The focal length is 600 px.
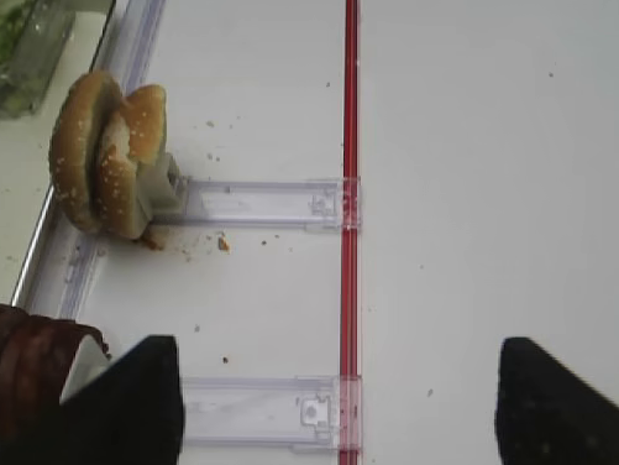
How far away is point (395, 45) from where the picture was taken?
47.8 cm

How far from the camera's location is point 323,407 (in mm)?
328

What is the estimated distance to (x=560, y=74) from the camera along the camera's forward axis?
0.455 m

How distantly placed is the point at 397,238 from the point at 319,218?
52 millimetres

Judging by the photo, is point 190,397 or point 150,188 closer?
point 190,397

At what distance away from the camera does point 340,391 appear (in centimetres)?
33.2

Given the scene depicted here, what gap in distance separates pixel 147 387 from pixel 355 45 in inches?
16.59

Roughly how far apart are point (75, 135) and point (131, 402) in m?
0.250

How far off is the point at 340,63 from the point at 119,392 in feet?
1.340

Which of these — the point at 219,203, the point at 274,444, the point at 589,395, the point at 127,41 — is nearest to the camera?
the point at 589,395

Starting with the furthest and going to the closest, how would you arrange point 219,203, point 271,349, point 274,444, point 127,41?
point 127,41
point 219,203
point 271,349
point 274,444

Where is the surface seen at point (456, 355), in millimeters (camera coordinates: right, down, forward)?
(84, 70, 342)

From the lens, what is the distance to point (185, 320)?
35.9 centimetres

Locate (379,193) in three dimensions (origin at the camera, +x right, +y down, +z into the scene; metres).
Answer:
(0.047, -0.026, 0.402)

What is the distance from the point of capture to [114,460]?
0.299ft

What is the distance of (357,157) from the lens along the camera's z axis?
0.419m

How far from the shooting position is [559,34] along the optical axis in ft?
1.571

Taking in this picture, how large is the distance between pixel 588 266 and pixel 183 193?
261 millimetres

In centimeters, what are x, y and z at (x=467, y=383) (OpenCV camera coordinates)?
(8.8, 8.4, 33.3)

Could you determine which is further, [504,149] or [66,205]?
[504,149]

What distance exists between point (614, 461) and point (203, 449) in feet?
0.909

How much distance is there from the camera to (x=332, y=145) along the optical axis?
0.426 metres

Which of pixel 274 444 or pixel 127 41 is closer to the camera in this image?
pixel 274 444
